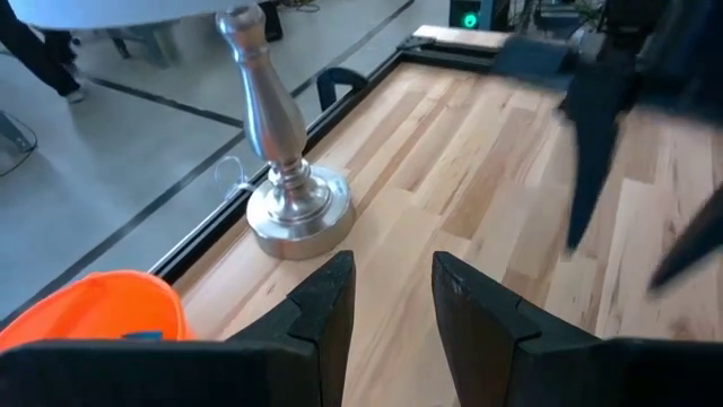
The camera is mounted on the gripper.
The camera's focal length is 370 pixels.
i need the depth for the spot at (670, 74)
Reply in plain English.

About 15 centimetres.

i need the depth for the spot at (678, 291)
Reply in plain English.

About 34 centimetres.

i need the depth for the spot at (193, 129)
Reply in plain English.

About 243 centimetres.

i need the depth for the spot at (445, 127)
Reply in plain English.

About 57 centimetres.

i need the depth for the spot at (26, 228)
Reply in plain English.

About 190 centimetres.

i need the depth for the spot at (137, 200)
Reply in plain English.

About 196 centimetres.

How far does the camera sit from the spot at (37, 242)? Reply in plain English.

It's roughly 182 centimetres from the lens.

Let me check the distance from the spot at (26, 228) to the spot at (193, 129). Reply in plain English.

104 centimetres

